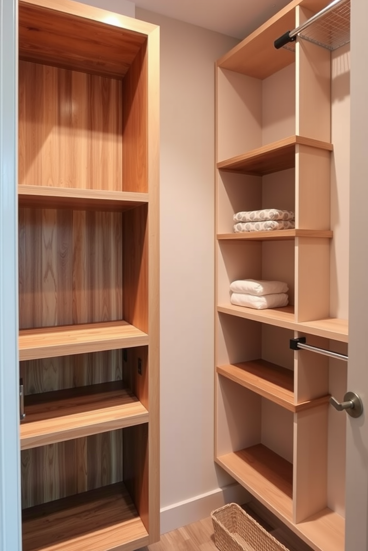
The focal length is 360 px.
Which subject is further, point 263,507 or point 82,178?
point 263,507

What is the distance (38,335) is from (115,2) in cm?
151

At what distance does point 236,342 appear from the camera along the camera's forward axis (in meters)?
2.04

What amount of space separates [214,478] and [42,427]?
45.6 inches

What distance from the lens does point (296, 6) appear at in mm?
1433

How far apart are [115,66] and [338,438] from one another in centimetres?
191

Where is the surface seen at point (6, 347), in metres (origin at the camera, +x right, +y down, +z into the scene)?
(-0.39, 0.16, 0.78)

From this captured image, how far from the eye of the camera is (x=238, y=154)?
1.97 m

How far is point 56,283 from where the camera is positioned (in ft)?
5.27

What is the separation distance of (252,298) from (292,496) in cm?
93

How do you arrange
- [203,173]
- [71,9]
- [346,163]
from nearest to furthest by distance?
[71,9] < [346,163] < [203,173]

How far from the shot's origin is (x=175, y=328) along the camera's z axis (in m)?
1.87

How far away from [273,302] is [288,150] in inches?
28.2

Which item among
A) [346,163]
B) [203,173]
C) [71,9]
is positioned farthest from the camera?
[203,173]

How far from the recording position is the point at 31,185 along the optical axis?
1.48m

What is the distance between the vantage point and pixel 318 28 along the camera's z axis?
1.43m

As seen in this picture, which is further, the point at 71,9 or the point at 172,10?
the point at 172,10

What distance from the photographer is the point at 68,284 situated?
1631mm

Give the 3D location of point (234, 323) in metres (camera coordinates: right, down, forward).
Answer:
(0.29, 0.28, 2.04)

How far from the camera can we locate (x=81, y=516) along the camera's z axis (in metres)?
1.53

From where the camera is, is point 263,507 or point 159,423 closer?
point 159,423

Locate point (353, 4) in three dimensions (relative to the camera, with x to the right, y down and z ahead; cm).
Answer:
(46, -74, 98)

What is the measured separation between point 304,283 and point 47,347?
104cm
